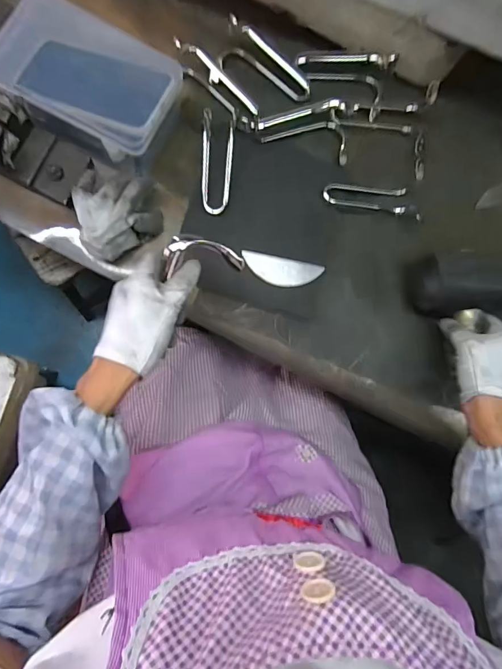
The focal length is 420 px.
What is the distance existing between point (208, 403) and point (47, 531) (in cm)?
27.8

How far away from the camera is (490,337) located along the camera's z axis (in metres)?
0.448

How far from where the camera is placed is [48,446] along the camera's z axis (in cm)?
34.0

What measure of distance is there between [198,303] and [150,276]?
14.5cm

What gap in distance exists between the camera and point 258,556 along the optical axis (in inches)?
10.84

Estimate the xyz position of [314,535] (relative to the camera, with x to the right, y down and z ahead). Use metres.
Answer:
(0.045, 0.145, 0.303)

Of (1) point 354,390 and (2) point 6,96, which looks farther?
(1) point 354,390

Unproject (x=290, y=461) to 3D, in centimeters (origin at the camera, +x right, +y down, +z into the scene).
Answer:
(4.4, 14.3, 46.9)

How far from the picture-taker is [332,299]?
0.525 meters

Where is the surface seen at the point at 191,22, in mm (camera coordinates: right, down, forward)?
(-76, -400, 537)

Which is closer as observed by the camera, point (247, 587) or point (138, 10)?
point (247, 587)

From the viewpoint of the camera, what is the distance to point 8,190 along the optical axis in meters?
0.492

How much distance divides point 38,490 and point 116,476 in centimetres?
6.0

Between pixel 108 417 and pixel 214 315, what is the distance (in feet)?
0.643

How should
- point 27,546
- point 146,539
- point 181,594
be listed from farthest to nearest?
1. point 27,546
2. point 146,539
3. point 181,594

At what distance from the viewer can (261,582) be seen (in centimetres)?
25.8

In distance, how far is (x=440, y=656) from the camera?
8.70 inches

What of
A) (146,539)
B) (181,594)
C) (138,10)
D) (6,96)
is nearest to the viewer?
(181,594)

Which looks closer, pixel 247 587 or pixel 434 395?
pixel 247 587

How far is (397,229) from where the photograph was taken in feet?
1.845

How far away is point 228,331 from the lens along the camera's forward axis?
1.676ft

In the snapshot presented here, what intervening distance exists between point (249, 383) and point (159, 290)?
12.53 inches

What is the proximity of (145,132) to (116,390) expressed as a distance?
0.887 ft
